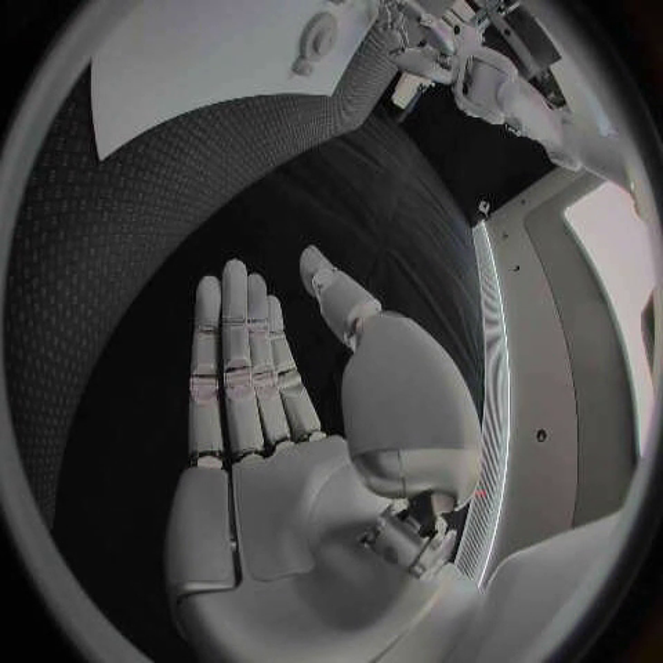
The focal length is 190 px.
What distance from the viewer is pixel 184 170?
4.79 inches

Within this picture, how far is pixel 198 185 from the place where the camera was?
152mm

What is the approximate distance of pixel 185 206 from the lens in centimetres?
15.3

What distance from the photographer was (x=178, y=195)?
134 mm

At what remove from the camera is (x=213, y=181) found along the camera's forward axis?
17.0 cm
